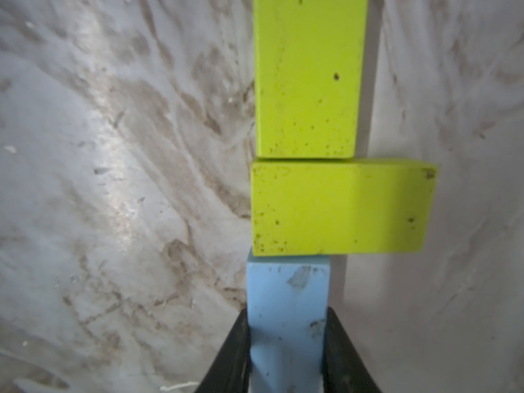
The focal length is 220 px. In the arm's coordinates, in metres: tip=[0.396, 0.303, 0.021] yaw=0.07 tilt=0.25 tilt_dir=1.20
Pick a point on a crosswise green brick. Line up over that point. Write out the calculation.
Crosswise green brick: at (342, 208)
Spot straight below the gripper: (289, 320)
Error right in the image ≈ 0.015 m
Error up in the image ≈ 0.051 m
Image right, in the arm's axes = (cos(yaw), sin(yaw)) = (cos(0.07), sin(0.07)) = (0.998, 0.070)
Image up, in the arm's axes = (-sin(yaw), cos(yaw)) = (-0.070, 0.998)
Move = error right × image right + error up × image up = 0.015 × (0.998, 0.070) + 0.051 × (-0.070, 0.998) = (0.011, 0.052) m
New position = tip + move = (0.396, 0.303) + (0.011, 0.052) = (0.407, 0.355) m
Length of the move = √(0.011² + 0.052²) = 0.053 m
Lined up before moving (within 0.02 m)? 0.053 ≥ 0.02, so no
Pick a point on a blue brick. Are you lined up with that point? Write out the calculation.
Blue brick: at (287, 299)
Spot straight below the gripper: (289, 320)
Error right in the image ≈ -0.003 m
Error up in the image ≈ 0.020 m
Image right, in the arm's axes = (cos(yaw), sin(yaw)) = (cos(0.07), sin(0.07)) = (0.998, 0.070)
Image up, in the arm's axes = (-sin(yaw), cos(yaw)) = (-0.070, 0.998)
Move = error right × image right + error up × image up = -0.003 × (0.998, 0.070) + 0.020 × (-0.070, 0.998) = (-0.004, 0.020) m
New position = tip + move = (0.396, 0.303) + (-0.004, 0.020) = (0.392, 0.323) m
Length of the move = √((-0.004)² + 0.020²) = 0.02040 m
Lined up (within 0.02 m)? 0.02040 ≥ 0.02, so no
